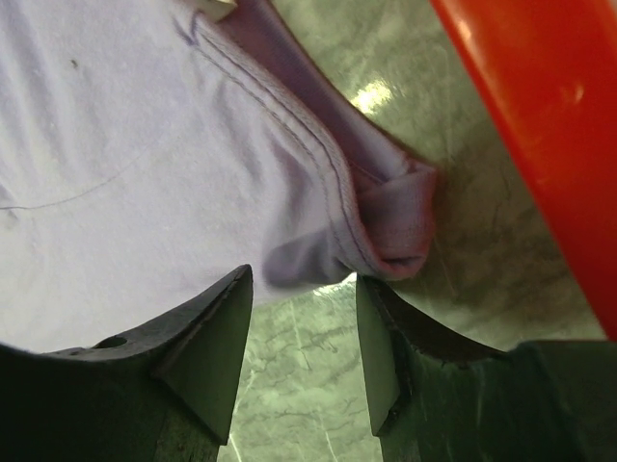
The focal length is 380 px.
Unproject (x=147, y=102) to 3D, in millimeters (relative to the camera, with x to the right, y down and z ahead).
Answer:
(-72, -54, 160)

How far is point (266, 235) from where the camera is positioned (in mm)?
155

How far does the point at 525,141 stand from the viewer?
0.336 feet

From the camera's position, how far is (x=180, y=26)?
0.129 meters

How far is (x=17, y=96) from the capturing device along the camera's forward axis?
0.207 meters

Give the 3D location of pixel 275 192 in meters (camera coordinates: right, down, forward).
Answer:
(-0.015, -0.014, 0.144)

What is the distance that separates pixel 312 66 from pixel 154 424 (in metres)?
0.112

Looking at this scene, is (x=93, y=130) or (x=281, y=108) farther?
(x=93, y=130)

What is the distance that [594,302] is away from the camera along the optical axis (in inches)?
4.56

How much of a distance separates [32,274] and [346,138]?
0.900 feet

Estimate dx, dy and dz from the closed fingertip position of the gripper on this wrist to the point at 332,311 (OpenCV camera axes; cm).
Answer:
(1.2, 1.8, 1.7)

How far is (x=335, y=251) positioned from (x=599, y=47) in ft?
0.300

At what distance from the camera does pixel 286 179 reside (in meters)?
0.138

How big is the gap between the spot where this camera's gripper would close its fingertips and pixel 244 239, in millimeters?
32

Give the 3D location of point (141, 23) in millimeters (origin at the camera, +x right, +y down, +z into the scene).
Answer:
(-67, -79, 144)

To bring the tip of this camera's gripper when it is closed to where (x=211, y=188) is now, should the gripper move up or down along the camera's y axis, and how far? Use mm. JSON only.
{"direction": "up", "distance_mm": 36}

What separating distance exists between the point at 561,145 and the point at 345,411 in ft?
0.494

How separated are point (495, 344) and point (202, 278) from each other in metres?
0.135

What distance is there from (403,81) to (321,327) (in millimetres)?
109

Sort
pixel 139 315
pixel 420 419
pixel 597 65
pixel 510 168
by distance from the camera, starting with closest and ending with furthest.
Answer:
pixel 420 419 < pixel 597 65 < pixel 510 168 < pixel 139 315

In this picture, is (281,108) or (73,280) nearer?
(281,108)

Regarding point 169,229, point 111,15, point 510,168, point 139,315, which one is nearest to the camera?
point 510,168

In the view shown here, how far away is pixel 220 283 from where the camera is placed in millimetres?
124

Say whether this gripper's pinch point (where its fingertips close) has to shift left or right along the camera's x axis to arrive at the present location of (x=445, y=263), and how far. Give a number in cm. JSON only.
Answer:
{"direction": "right", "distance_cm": 5.2}

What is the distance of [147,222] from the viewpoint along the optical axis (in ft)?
0.637

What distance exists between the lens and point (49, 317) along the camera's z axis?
292 mm

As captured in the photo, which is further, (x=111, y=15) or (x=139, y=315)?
(x=139, y=315)
